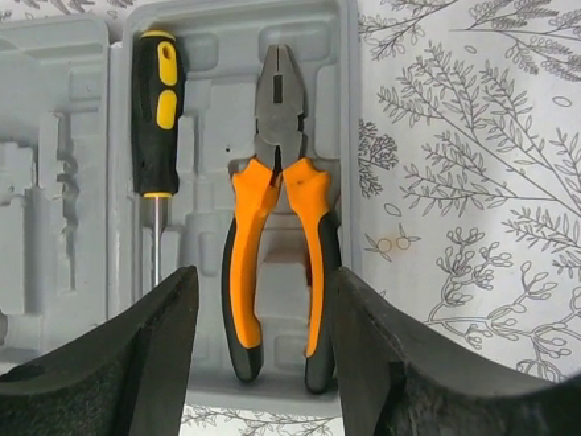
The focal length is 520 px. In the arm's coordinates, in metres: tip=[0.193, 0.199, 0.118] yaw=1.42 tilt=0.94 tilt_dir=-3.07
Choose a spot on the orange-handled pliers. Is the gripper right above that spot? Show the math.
Orange-handled pliers: pixel (279, 157)
Where the gripper would land: (320, 264)
Offset right in the picture: about -0.021 m
Offset up in the picture: about 0.049 m
Picture right, in the arm's axes = (cos(yaw), sin(yaw)) = (cos(1.42), sin(1.42)) = (0.150, 0.989)
Picture up, in the arm's axes = (-sin(yaw), cos(yaw)) = (-0.989, 0.150)
Move = offset right * picture right + offset up * picture up = -0.021 * (0.150, 0.989) + 0.049 * (-0.989, 0.150) = (-0.052, -0.013) m
Goal = tip + move = (0.193, 0.199) + (-0.052, -0.013) = (0.141, 0.186) m
Length of the move = sqrt((-0.052)^2 + (-0.013)^2) = 0.054 m
Lined up (within 0.02 m)? 0.054 >= 0.02, so no
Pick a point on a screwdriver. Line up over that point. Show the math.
Screwdriver: pixel (156, 61)
Where the gripper would land: (320, 264)
Offset right in the picture: about -0.080 m
Offset up in the picture: about 0.098 m
Picture right, in the arm's axes = (cos(yaw), sin(yaw)) = (cos(1.42), sin(1.42)) = (0.150, 0.989)
Picture up, in the arm's axes = (-sin(yaw), cos(yaw)) = (-0.989, 0.150)
Move = offset right * picture right + offset up * picture up = -0.080 * (0.150, 0.989) + 0.098 * (-0.989, 0.150) = (-0.109, -0.064) m
Goal = tip + move = (0.193, 0.199) + (-0.109, -0.064) = (0.084, 0.135) m
Length of the move = sqrt((-0.109)^2 + (-0.064)^2) = 0.126 m
Lined up to begin with (within 0.02 m)? 0.126 >= 0.02, so no
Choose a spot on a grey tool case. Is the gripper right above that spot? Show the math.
Grey tool case: pixel (27, 210)
Where the gripper would land: (320, 264)
Offset right in the picture: about -0.167 m
Offset up in the picture: about 0.027 m
Picture right, in the arm's axes = (cos(yaw), sin(yaw)) = (cos(1.42), sin(1.42)) = (0.150, 0.989)
Picture up, in the arm's axes = (-sin(yaw), cos(yaw)) = (-0.989, 0.150)
Move = offset right * picture right + offset up * picture up = -0.167 * (0.150, 0.989) + 0.027 * (-0.989, 0.150) = (-0.052, -0.161) m
Goal = tip + move = (0.193, 0.199) + (-0.052, -0.161) = (0.141, 0.038) m
Length of the move = sqrt((-0.052)^2 + (-0.161)^2) = 0.169 m
Lined up (within 0.02 m)? 0.169 >= 0.02, so no
